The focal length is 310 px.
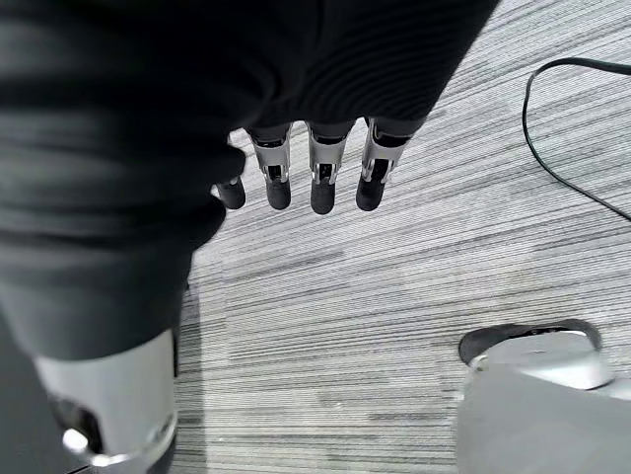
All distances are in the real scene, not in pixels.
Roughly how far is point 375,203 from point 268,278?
56.4cm

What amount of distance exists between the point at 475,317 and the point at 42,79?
1.962 ft

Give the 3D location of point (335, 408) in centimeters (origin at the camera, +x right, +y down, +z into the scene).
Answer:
(7.0, 30.9, 62.1)

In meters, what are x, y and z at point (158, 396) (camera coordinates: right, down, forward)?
(-0.034, 0.035, 0.076)

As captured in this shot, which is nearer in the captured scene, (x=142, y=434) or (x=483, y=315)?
(x=142, y=434)

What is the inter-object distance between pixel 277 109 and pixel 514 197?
564 millimetres

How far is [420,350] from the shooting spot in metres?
0.558

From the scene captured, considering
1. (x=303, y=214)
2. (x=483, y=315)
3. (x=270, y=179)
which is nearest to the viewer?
(x=270, y=179)

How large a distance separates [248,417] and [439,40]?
78.8 cm

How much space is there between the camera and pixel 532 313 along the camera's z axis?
1.607ft

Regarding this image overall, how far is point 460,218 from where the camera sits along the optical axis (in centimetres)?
55.0

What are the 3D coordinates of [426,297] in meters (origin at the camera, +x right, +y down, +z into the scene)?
(0.227, 0.081, 0.562)

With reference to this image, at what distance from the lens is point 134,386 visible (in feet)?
0.227

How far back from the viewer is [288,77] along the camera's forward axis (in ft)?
0.212

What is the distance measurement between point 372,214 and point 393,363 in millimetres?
286

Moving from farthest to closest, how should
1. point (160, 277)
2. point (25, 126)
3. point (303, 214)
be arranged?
1. point (303, 214)
2. point (160, 277)
3. point (25, 126)

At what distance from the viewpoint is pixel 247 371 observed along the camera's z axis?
2.389 ft

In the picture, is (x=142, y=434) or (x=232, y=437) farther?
(x=232, y=437)

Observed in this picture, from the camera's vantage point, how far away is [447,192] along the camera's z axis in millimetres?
564

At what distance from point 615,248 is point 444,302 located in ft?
0.813

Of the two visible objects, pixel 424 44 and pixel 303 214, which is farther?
pixel 303 214

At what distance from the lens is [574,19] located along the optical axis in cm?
50.1

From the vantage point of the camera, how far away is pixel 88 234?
0.052m
